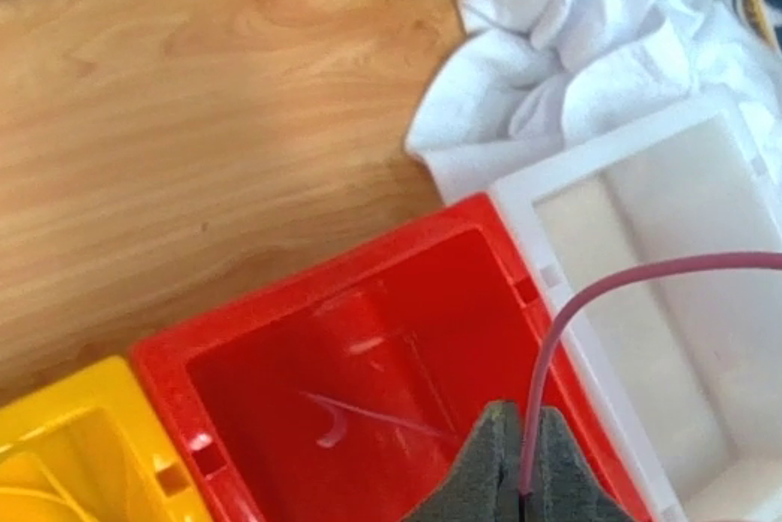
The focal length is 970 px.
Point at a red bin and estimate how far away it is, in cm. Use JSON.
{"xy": [344, 368], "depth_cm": 35.4}
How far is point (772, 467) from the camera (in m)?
0.419
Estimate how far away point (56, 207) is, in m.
0.314
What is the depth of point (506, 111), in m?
0.404
